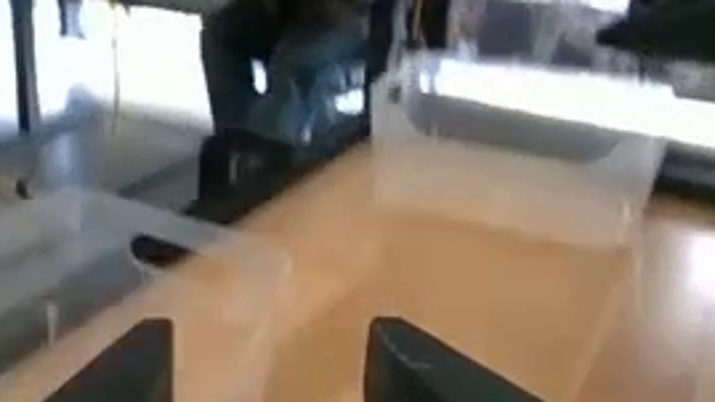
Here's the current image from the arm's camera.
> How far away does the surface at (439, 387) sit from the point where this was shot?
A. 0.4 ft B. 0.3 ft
B. 0.3 ft
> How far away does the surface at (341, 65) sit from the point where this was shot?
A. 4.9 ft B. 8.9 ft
B. 8.9 ft
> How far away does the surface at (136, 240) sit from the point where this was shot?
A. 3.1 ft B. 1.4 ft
B. 1.4 ft
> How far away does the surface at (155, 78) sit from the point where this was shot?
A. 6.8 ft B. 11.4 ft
B. 11.4 ft
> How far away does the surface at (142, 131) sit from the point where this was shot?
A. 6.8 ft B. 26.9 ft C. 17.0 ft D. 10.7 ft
D. 10.7 ft
